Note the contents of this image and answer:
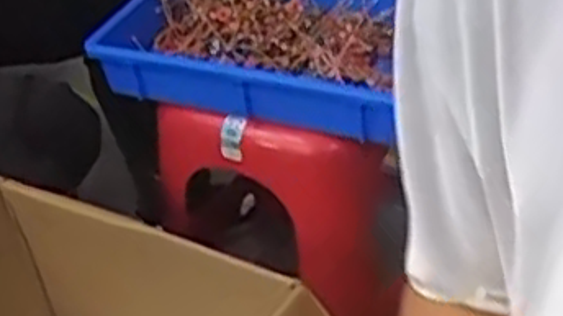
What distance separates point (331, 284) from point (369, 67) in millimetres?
289

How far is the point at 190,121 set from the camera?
133.0 centimetres

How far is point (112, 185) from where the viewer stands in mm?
1671

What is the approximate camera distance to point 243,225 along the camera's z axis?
1.790 metres

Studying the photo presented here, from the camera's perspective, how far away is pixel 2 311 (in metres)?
1.299

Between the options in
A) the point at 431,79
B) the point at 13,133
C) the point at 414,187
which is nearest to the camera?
the point at 431,79

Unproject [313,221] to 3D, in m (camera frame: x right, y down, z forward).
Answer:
(0.041, 0.083, 1.267)

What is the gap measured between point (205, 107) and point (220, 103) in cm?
3.1

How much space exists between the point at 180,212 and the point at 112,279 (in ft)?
0.454

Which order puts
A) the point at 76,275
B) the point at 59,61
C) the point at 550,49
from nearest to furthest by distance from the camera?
the point at 550,49, the point at 76,275, the point at 59,61

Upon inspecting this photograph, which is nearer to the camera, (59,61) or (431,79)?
(431,79)

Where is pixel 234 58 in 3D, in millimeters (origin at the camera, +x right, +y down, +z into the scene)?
(-65, -138, 1362)

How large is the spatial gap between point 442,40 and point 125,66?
101.7cm

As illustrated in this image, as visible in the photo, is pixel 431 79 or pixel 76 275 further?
pixel 76 275

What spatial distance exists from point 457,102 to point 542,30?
0.052 m

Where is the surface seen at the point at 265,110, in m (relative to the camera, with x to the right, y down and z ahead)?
(-0.019, -0.058, 1.207)

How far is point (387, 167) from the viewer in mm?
1295

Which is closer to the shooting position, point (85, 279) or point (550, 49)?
point (550, 49)

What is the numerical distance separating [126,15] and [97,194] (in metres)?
0.368

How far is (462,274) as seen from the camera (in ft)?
1.482

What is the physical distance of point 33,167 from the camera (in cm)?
123.3

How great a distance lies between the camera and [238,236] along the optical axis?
177.2 centimetres

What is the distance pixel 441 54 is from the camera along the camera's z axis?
338 mm
